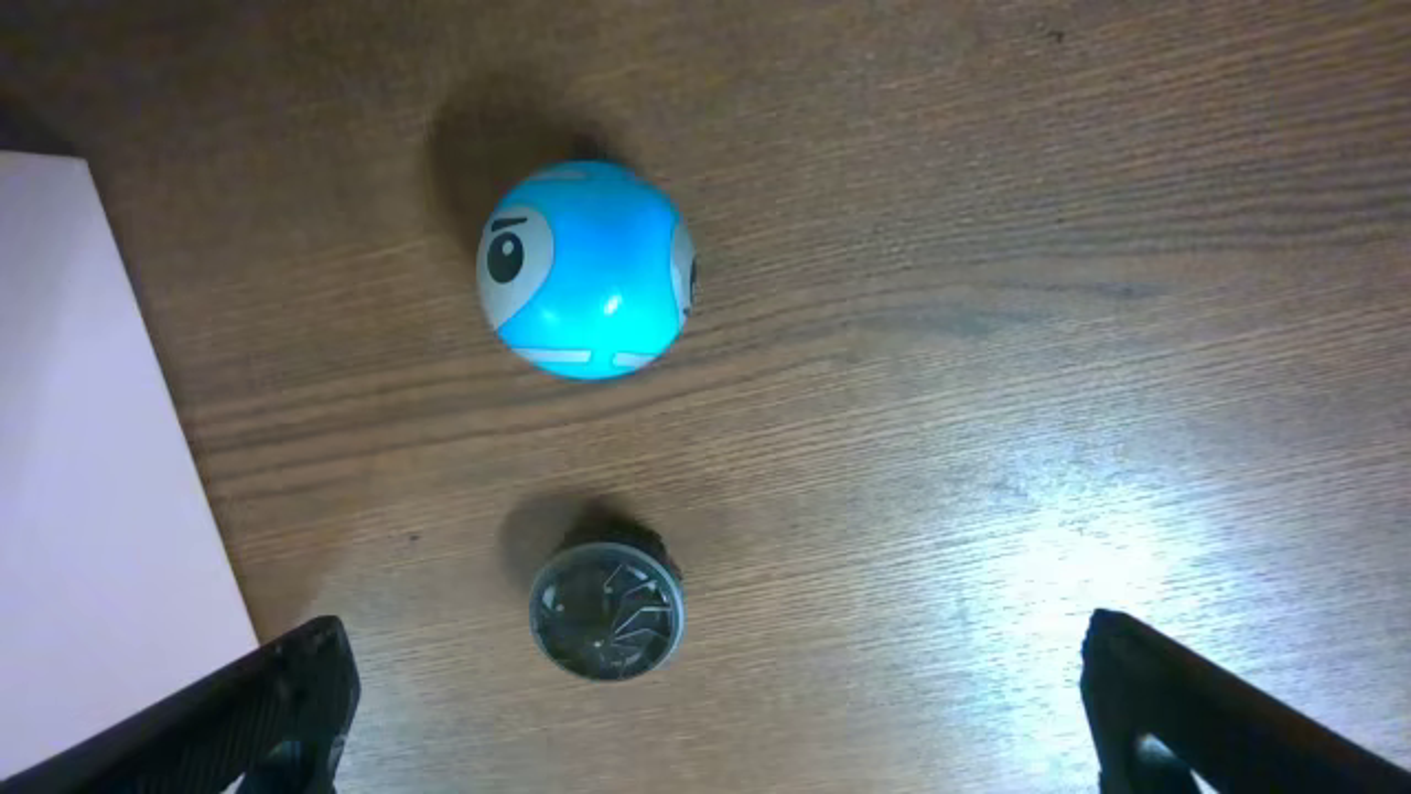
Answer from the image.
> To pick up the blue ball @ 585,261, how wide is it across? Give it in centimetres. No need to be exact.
6 centimetres
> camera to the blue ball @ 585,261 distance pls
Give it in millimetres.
176 millimetres
